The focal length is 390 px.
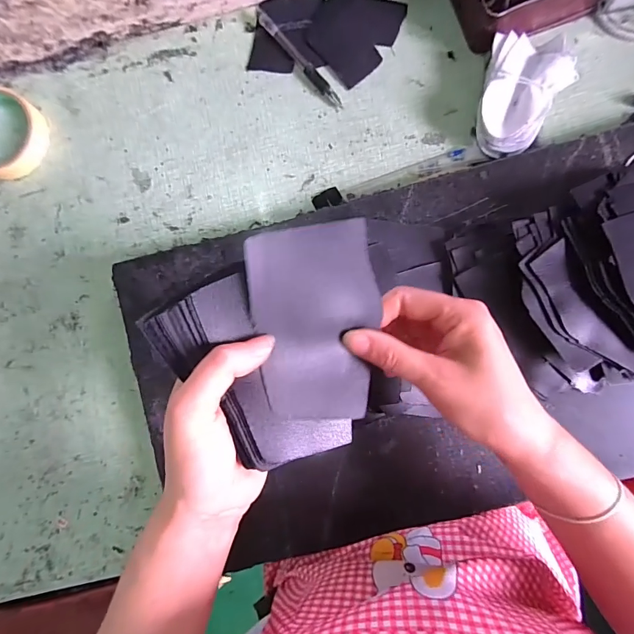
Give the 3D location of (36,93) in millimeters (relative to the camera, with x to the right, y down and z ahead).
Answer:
(-296, -236, 411)

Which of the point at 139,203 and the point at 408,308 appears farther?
the point at 139,203

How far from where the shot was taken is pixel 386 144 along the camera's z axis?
386mm

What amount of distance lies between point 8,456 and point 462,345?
0.440 m

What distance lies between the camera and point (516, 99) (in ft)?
1.173

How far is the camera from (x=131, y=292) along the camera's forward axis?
366mm

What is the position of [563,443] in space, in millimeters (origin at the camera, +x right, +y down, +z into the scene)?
(140, 72, 221)

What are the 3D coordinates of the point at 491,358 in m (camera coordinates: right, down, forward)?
(0.099, 0.024, 0.220)

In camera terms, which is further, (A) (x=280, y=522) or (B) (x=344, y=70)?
(B) (x=344, y=70)

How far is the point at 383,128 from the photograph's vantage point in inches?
15.25

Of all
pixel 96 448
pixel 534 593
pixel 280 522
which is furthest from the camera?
pixel 96 448

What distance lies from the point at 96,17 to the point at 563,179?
466 millimetres

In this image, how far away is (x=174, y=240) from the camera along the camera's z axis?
39.0 centimetres

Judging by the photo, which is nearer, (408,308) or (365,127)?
(408,308)

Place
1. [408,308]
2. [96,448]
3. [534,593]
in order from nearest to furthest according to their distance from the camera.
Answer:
[408,308] < [534,593] < [96,448]

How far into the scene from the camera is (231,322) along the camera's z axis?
0.697 ft

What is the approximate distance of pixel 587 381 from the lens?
31.5 cm

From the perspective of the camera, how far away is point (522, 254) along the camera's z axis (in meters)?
0.308

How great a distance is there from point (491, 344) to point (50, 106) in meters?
0.483

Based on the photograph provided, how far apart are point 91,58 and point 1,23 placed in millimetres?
74

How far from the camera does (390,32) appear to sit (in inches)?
15.50

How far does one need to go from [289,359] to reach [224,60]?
0.349m

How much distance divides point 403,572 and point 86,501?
0.307 m
